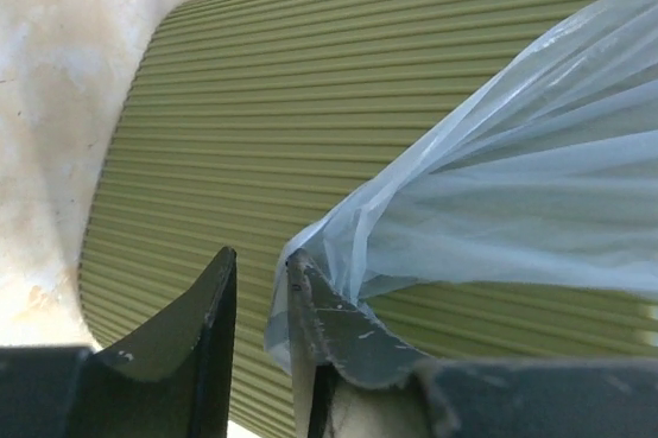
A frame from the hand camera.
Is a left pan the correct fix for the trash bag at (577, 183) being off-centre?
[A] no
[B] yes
A
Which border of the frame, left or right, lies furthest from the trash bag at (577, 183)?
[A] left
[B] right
A
